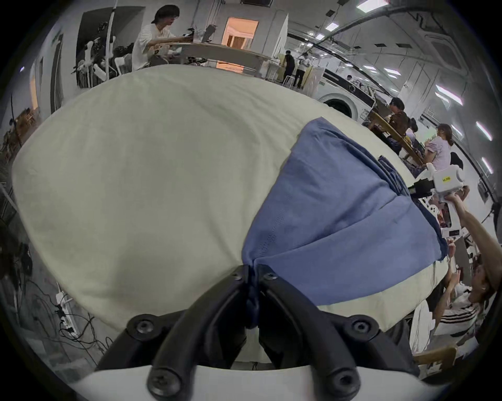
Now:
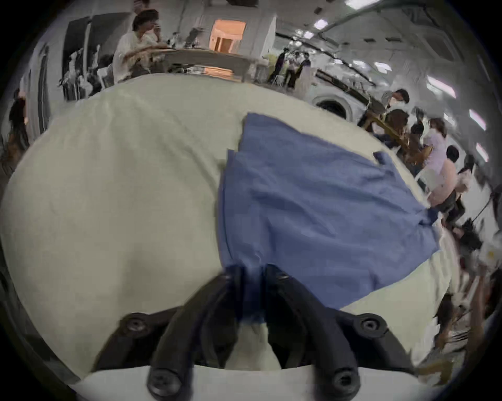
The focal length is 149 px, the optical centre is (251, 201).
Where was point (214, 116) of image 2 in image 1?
[238, 93]
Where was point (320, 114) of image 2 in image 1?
[323, 106]
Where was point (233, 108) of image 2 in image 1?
[252, 91]
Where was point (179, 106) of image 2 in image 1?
[208, 84]
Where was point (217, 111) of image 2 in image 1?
[240, 91]
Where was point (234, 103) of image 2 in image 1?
[252, 88]
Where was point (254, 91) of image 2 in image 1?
[267, 83]
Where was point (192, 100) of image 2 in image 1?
[217, 82]
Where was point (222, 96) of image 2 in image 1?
[241, 82]
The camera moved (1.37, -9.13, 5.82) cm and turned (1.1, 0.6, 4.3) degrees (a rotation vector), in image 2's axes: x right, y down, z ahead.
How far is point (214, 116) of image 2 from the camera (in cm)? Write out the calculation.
Match in image 1: (238, 93)
Lens distortion: too large to triangulate
Depth ≈ 23.4 cm
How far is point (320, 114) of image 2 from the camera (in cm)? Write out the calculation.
Match in image 1: (323, 106)
Lens distortion: too large to triangulate
Depth ≈ 43.6 cm
